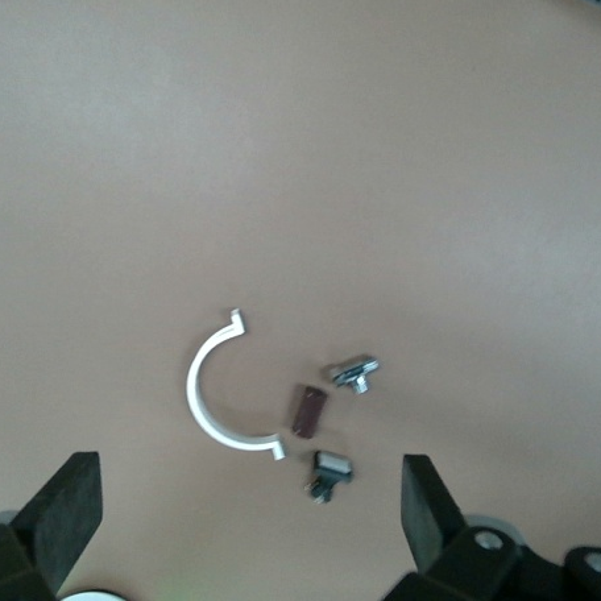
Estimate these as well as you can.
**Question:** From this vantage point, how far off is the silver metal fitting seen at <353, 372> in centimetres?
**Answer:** 64

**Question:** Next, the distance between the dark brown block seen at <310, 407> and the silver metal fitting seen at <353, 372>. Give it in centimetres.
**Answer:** 7

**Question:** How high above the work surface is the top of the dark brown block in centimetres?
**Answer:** 3

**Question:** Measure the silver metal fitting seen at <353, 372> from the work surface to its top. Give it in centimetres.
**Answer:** 2

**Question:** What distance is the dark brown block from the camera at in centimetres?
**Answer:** 64

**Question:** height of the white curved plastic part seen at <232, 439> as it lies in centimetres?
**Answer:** 2

